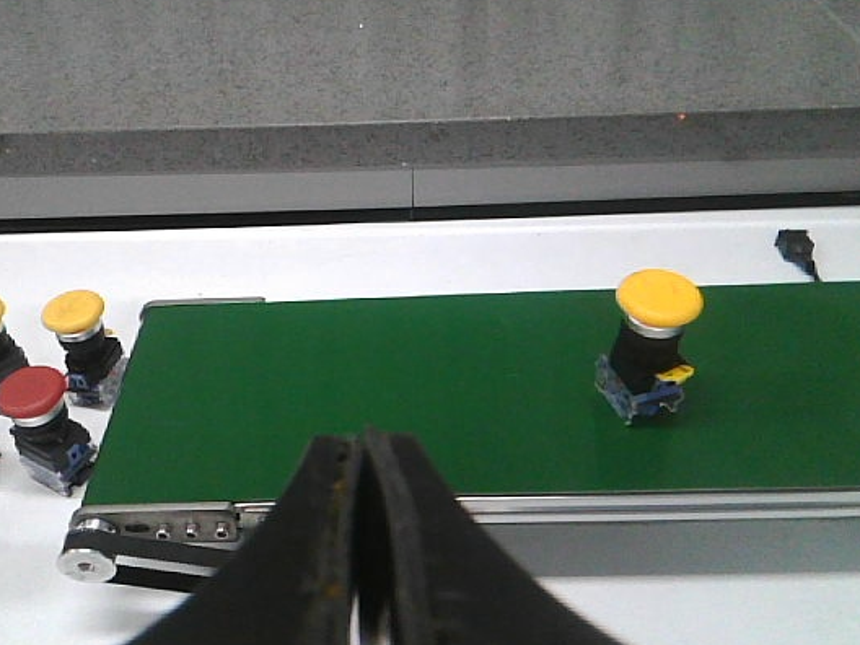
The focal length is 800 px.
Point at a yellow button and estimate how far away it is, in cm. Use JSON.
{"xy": [658, 298], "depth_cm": 37.9}
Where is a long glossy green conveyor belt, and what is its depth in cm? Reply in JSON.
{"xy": [484, 373], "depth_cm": 44.6}
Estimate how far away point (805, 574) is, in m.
0.421
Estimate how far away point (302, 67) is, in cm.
69.4
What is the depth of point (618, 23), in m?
0.729
